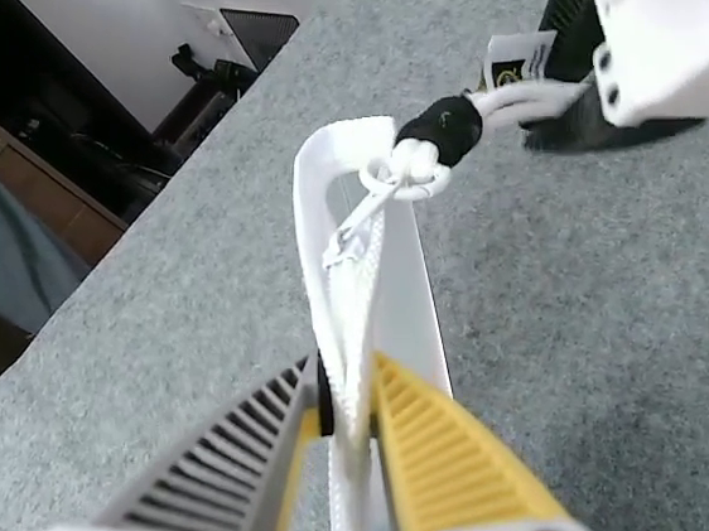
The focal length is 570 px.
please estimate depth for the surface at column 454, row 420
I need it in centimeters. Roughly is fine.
Approximately 11 centimeters.
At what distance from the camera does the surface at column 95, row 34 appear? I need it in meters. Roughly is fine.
About 1.65 meters.
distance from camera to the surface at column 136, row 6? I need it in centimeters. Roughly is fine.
Looks like 166 centimeters.
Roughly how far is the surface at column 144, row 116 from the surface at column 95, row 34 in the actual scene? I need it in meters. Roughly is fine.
Estimated: 0.27 meters.
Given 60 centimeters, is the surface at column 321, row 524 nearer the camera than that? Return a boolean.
True
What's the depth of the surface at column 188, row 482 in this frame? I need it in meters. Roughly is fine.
0.09 meters from the camera.
